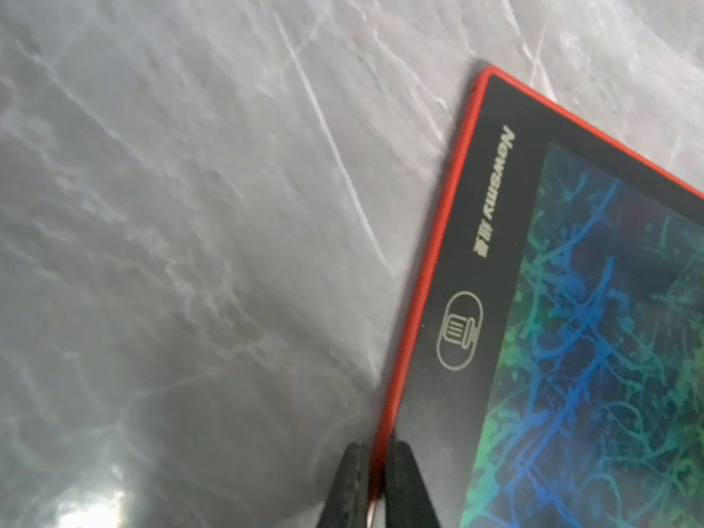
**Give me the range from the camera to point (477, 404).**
10.0 centimetres.

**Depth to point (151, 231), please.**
8.5 centimetres.

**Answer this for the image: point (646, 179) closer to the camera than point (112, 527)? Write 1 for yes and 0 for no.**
0

